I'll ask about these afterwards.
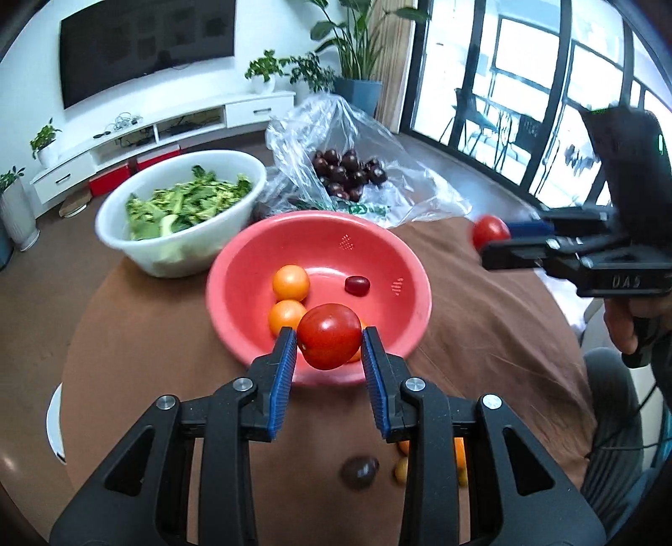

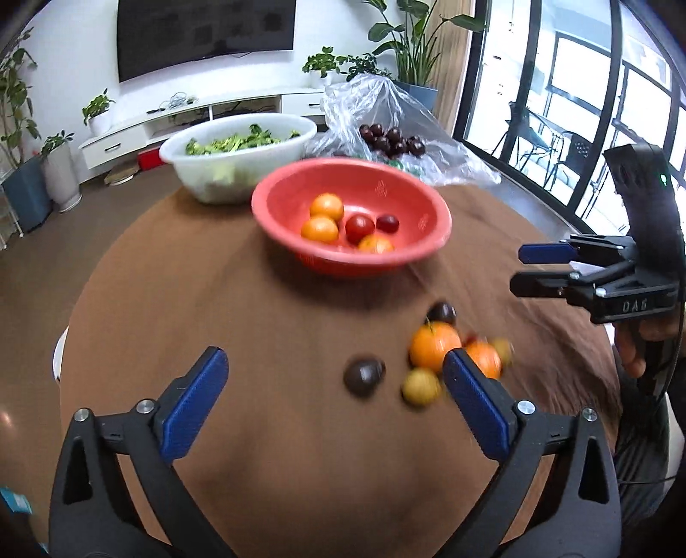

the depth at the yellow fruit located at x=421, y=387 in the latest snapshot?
Approximately 6.2 inches

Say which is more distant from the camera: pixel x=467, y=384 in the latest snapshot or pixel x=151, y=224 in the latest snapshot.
Pixel x=151, y=224 in the latest snapshot

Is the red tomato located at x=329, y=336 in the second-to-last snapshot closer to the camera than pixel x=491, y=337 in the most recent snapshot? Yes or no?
Yes

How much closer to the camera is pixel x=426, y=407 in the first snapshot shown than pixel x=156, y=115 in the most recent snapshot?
46.1 inches

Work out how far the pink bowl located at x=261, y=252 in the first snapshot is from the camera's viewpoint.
Approximately 10.4 inches

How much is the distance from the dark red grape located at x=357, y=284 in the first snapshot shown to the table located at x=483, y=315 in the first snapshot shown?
Approximately 6.4 inches

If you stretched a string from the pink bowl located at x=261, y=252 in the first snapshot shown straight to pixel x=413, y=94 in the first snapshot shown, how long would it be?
Approximately 106.8 inches

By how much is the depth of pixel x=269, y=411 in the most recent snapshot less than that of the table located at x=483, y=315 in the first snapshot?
4.5 inches

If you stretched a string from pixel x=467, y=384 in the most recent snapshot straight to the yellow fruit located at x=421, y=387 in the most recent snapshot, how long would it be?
Approximately 3.2 inches

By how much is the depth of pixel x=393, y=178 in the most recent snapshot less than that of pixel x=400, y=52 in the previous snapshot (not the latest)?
54.6 inches

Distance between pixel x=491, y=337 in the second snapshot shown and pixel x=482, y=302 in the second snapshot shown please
Approximately 1.7 inches

